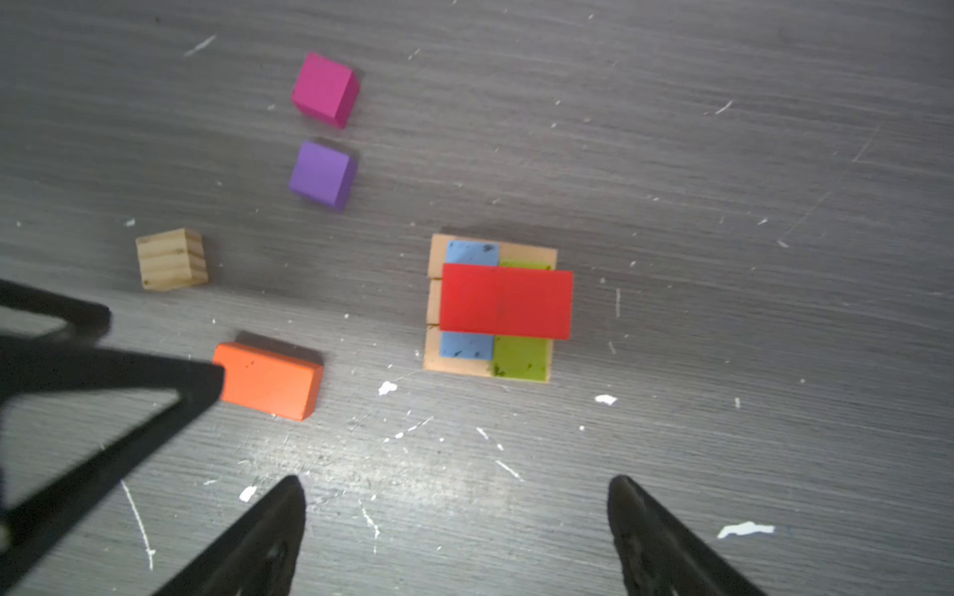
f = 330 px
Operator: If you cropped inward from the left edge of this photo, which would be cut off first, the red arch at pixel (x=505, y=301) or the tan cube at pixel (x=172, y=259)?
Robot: the tan cube
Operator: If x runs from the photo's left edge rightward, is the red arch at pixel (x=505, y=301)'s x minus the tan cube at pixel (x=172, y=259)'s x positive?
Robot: yes
